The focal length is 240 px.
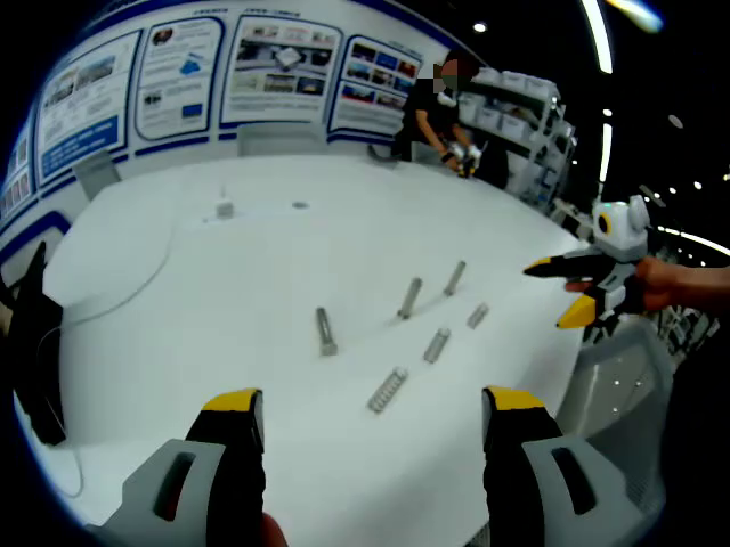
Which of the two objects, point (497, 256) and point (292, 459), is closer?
point (292, 459)

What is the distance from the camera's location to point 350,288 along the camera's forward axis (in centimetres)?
32.5

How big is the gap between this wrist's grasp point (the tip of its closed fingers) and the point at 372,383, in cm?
11.4

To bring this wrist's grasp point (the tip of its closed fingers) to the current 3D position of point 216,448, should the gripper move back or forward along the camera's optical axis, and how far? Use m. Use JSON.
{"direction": "back", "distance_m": 0.065}

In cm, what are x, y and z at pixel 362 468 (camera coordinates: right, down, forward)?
(-0.6, 15.4, 15.2)

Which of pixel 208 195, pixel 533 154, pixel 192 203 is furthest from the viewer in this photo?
pixel 533 154

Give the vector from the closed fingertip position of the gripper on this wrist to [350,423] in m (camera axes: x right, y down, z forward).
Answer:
(-0.019, 0.067, 0.069)

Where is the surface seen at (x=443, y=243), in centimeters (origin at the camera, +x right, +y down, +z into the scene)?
(16.0, -7.8, 50.4)

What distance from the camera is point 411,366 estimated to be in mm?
246

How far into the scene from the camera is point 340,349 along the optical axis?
24.6 centimetres

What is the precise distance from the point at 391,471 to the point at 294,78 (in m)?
2.351

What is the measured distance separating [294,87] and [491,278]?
2.136 m

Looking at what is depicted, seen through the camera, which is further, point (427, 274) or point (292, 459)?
point (427, 274)

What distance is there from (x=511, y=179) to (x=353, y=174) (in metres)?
2.000

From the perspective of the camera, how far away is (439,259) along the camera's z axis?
44.2cm

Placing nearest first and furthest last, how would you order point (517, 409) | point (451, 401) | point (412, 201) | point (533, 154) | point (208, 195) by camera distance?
point (517, 409) → point (451, 401) → point (208, 195) → point (412, 201) → point (533, 154)

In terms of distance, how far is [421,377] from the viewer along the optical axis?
23.6cm

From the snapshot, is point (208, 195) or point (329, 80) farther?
point (329, 80)

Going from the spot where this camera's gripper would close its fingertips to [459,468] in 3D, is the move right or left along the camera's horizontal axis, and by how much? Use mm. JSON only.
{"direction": "right", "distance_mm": 78}

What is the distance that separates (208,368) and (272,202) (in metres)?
0.409

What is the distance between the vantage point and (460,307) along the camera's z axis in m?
0.343

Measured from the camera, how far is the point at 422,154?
1394 mm

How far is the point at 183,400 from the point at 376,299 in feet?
0.854

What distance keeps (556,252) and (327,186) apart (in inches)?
33.70

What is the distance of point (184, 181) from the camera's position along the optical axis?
1.746 ft

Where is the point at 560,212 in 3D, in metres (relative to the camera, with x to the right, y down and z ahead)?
(4.213, -1.467, 3.950)

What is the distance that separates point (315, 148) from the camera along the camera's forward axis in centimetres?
100.7
